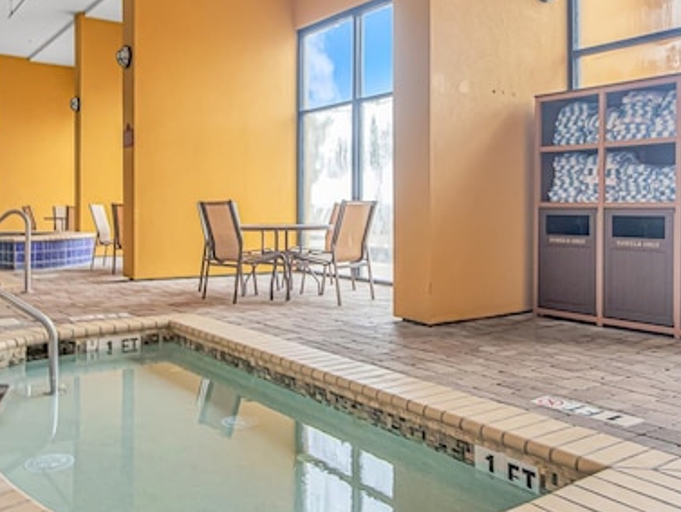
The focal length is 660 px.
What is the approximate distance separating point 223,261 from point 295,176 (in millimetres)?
2888

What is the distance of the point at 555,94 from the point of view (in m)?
4.98

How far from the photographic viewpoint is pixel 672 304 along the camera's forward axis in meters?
4.29

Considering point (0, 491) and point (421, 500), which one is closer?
point (0, 491)

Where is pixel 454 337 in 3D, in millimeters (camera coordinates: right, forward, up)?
(719, 4245, -509)

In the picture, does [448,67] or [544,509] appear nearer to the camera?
[544,509]

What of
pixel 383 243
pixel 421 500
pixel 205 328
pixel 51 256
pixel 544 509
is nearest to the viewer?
pixel 544 509

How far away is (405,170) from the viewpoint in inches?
189

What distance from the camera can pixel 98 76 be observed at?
10295mm

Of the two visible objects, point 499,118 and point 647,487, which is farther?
point 499,118

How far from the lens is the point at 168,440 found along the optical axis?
2938mm

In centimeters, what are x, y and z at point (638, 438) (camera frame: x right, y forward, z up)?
(104, 237, -63)

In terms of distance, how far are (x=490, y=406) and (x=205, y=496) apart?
114 centimetres

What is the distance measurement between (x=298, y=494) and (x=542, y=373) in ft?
4.86

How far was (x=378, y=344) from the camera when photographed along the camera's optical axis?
3974mm

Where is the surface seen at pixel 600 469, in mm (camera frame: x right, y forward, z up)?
(800, 2095, -653)

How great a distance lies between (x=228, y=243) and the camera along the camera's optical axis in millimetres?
5890

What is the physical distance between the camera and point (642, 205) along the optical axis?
4.44m

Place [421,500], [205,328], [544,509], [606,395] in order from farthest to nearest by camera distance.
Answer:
[205,328] → [606,395] → [421,500] → [544,509]

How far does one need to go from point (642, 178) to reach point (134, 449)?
3.62 meters

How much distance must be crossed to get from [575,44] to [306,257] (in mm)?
2907

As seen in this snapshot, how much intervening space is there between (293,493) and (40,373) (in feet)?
7.21

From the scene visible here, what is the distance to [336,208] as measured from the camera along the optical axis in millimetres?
6477
